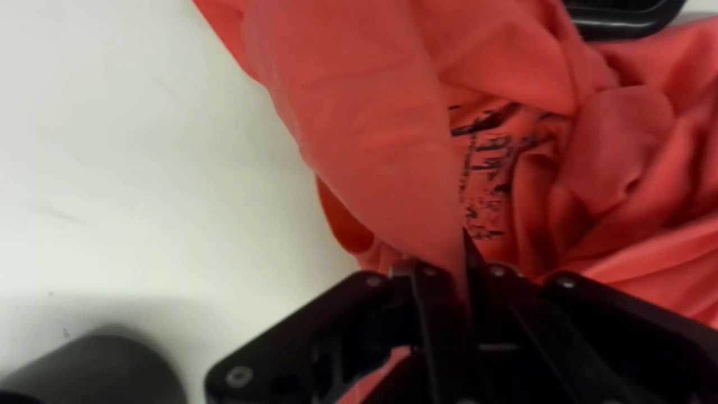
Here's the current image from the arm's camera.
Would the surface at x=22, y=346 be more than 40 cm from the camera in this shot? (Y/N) N
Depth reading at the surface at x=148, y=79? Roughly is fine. From where the picture was taken, the surface at x=148, y=79 is about 26 cm away.
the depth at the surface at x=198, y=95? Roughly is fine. Measured from the camera, the surface at x=198, y=95 is 26 cm away.
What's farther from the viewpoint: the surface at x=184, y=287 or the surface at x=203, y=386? For the surface at x=184, y=287 versus the surface at x=203, y=386, the deeper object is the surface at x=184, y=287.
